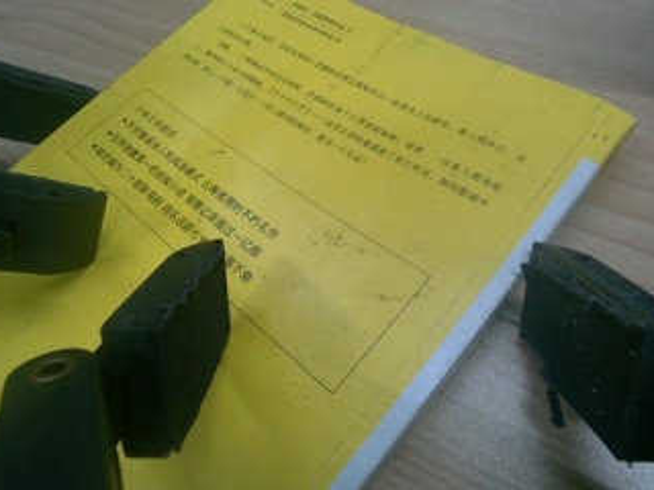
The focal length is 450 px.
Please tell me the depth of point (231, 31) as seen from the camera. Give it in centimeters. 15.8
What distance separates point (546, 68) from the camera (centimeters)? 14.8
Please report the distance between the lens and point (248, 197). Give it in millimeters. 114
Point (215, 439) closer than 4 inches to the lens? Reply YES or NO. YES.
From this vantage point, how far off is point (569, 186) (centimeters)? 10.6
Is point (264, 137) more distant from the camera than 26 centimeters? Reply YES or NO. NO.
